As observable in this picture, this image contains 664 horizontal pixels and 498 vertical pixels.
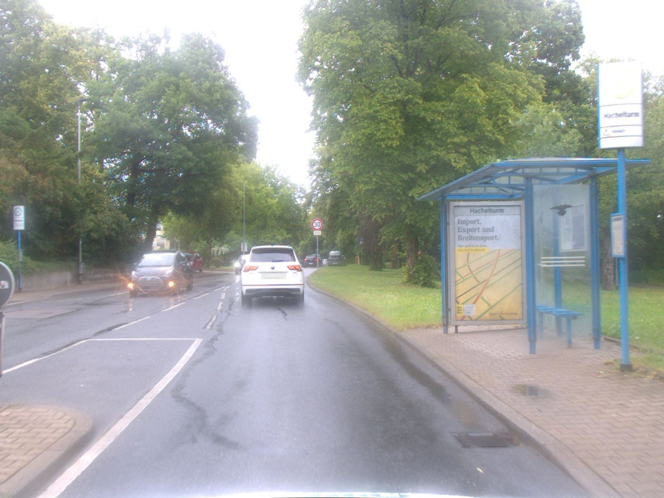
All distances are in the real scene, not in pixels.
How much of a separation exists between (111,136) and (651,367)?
121 ft

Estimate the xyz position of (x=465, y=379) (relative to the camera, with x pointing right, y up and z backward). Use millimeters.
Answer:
(1489, -1382, -7489)

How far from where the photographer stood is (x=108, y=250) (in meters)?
37.5

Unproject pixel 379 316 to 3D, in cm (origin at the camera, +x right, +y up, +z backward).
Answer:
(103, -137, -1441)

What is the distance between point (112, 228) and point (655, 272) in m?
33.4

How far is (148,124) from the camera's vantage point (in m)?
40.5

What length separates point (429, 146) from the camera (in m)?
24.0

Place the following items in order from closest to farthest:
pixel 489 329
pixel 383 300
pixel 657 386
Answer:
pixel 657 386 → pixel 489 329 → pixel 383 300

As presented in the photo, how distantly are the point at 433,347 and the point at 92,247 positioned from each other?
2876 cm

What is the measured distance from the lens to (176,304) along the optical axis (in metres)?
19.1

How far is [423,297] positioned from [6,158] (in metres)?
20.4

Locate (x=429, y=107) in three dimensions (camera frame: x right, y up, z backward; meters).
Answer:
(3.41, 4.73, -23.57)

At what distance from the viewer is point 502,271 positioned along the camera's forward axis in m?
11.5

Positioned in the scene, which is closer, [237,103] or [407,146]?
[407,146]

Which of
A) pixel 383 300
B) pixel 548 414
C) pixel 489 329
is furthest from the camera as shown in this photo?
pixel 383 300

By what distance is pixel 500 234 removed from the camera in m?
11.4

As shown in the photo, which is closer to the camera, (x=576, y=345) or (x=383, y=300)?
(x=576, y=345)

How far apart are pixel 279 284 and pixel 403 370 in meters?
10.0

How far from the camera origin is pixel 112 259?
38260 mm

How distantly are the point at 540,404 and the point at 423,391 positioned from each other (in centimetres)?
141

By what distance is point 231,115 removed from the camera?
144 ft

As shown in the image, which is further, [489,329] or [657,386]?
[489,329]

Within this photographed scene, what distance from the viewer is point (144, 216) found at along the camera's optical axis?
44052 mm
